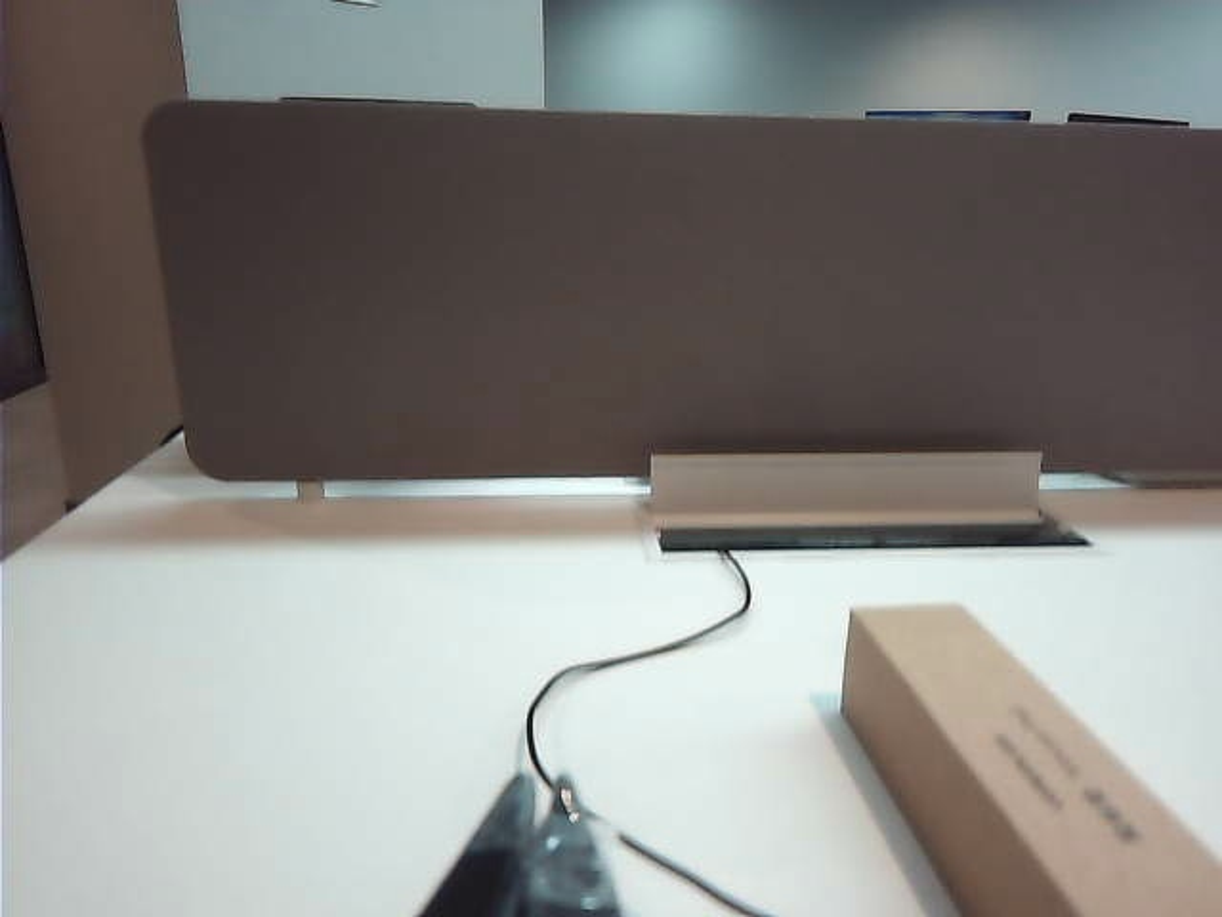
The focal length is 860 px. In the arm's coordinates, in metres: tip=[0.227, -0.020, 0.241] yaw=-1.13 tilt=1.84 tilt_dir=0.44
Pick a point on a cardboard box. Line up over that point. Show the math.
Cardboard box: pixel (1033, 822)
Spot straight below the gripper: below the picture
Offset right in the picture ≈ 0.159 m
Offset up in the picture ≈ 0.204 m
Picture right, in the arm's axes = (cos(yaw), sin(yaw)) = (cos(-1.13), sin(-1.13)) = (0.427, -0.904)
Picture up, in the arm's axes = (-sin(yaw), cos(yaw)) = (0.904, 0.427)
Move = offset right × picture right + offset up × picture up = 0.159 × (0.427, -0.904) + 0.204 × (0.904, 0.427) = (0.252, -0.057) m
Target = tip + move = (0.227, -0.020) + (0.252, -0.057) = (0.479, -0.077) m
Distance to move = √(0.252² + (-0.057)²) = 0.258 m
Lined up already (within 0.02 m)? 0.258 ≥ 0.02, so no
